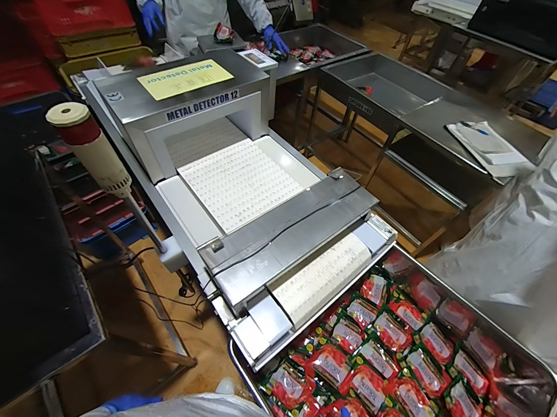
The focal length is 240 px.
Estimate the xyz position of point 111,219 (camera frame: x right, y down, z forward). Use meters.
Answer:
(-0.878, 0.056, 1.269)

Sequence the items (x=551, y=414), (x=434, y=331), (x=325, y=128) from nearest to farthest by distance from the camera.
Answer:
(x=551, y=414) < (x=434, y=331) < (x=325, y=128)

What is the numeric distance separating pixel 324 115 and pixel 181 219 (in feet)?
5.611

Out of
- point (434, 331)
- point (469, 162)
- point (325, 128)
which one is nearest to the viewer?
point (434, 331)

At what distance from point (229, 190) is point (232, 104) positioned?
0.282 m

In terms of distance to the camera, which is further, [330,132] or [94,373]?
[330,132]

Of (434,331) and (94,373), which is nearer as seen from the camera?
(434,331)

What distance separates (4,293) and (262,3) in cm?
168.8

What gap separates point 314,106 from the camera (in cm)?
165.6

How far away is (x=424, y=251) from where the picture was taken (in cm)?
144.0

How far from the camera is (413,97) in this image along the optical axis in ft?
5.773

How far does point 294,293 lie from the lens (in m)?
0.609

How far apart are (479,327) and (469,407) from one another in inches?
10.43

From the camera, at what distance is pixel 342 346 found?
0.849 metres

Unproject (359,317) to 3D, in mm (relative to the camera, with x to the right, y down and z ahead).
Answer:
(302, 407, 901)

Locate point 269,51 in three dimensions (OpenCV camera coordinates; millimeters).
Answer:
(-55, -969, 1488)

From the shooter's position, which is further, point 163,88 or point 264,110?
point 264,110

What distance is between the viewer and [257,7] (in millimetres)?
1391

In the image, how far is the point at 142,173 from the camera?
807 mm

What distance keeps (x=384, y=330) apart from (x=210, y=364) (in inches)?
33.48

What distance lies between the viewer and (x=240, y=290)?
0.524 meters

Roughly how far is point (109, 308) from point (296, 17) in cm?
219.7

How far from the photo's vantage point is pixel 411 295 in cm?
96.8
